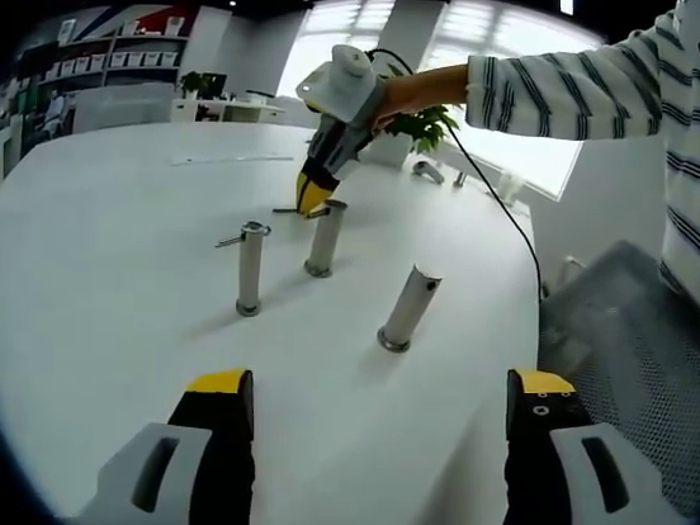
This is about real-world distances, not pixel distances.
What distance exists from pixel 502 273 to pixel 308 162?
0.324 metres

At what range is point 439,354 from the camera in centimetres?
19.1

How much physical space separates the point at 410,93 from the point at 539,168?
91.82 inches

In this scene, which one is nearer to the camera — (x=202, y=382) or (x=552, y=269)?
(x=202, y=382)

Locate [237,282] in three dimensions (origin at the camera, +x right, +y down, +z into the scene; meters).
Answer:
(-0.089, 0.016, 0.199)

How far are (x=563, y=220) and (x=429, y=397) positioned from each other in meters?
2.436

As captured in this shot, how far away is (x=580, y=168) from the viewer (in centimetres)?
154.7

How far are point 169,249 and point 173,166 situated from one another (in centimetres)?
26.5

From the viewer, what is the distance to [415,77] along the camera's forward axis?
23.8 centimetres

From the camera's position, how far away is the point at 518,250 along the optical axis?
51.0 cm

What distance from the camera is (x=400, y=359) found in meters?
0.178

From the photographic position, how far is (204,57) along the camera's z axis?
3204 mm

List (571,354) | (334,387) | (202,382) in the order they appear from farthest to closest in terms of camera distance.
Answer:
(571,354) → (334,387) → (202,382)

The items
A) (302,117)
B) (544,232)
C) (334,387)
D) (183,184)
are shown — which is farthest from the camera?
(302,117)

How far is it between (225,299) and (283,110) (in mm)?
3397

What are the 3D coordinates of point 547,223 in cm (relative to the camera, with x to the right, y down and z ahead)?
(170.0, -33.3, 186.0)

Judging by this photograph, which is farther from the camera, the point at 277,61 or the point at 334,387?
the point at 277,61

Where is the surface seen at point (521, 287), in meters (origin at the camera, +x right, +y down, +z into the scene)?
(0.258, 0.039, 0.346)

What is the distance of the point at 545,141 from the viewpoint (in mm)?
1716

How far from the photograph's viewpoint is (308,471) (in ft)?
0.324

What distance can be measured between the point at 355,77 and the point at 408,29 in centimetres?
306.6

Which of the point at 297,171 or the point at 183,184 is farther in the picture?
the point at 297,171

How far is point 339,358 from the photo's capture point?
0.548ft
